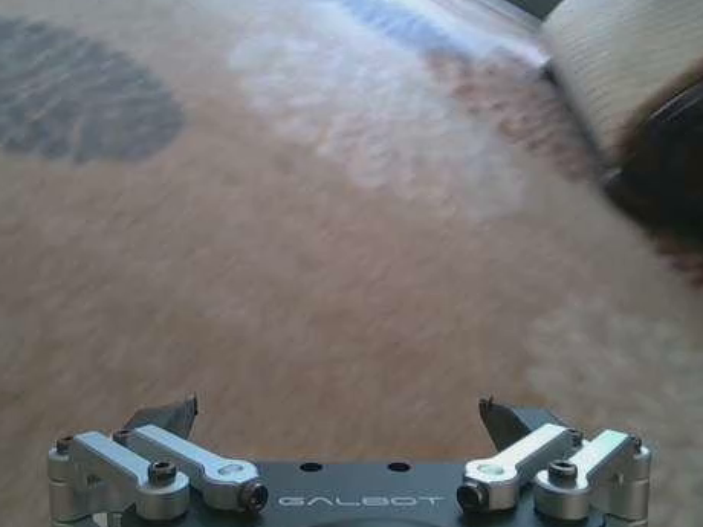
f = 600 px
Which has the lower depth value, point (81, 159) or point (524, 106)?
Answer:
Point (81, 159)
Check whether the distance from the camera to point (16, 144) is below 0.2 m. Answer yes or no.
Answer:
No
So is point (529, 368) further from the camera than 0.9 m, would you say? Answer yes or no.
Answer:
No
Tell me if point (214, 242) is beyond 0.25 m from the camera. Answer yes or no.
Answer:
Yes
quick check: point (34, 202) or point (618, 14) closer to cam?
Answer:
Point (34, 202)
